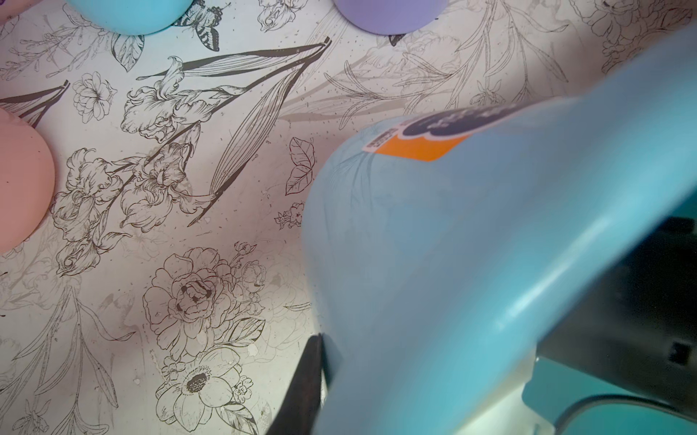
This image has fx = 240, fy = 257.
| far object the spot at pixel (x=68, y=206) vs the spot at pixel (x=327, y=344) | The spot at pixel (x=68, y=206). |
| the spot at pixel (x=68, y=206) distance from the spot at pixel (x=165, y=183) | 4.7 inches. |
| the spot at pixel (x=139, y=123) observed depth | 11.9 inches. |
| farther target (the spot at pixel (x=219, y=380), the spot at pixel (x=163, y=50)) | The spot at pixel (x=163, y=50). |
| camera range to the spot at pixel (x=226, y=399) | 10.0 inches. |
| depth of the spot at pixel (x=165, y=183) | 11.4 inches. |
